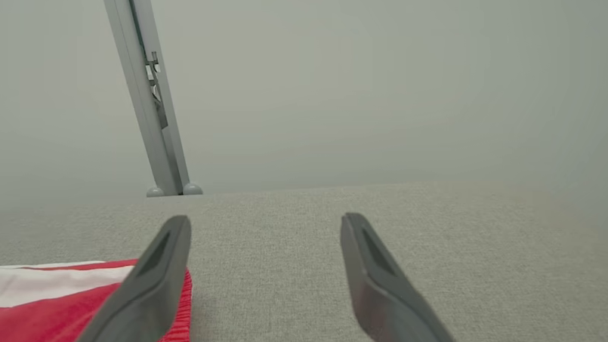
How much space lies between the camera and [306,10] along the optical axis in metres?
0.588

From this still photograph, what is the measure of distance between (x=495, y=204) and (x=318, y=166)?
35.8 centimetres

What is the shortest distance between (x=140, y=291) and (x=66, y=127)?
2.373ft

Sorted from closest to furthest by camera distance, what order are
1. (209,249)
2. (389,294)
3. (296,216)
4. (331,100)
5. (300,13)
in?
(389,294) < (209,249) < (296,216) < (300,13) < (331,100)

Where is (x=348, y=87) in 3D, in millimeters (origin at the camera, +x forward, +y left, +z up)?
(645, -74, 141)

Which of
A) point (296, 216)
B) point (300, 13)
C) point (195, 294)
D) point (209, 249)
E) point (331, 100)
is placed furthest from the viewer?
point (331, 100)

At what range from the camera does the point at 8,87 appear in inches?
24.15

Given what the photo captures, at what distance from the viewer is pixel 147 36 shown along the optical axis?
599 millimetres

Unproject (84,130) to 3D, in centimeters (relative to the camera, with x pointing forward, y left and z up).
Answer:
(66.0, 41.4, 7.5)

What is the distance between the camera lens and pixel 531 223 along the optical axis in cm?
36.6

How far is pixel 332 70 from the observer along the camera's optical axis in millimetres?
632

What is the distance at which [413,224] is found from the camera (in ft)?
1.185

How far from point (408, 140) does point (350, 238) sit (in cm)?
61.8

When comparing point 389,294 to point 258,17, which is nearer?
point 389,294

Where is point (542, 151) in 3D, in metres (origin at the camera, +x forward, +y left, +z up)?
(0.696, -0.415, 0.034)

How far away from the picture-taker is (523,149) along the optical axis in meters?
0.697

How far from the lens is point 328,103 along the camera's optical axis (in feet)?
2.156

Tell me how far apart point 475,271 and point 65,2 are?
0.679 meters

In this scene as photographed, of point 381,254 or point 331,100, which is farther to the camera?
point 331,100

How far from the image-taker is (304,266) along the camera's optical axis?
301mm

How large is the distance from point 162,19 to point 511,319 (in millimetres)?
604

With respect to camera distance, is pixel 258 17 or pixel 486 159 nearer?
pixel 258 17

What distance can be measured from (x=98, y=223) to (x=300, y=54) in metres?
0.408
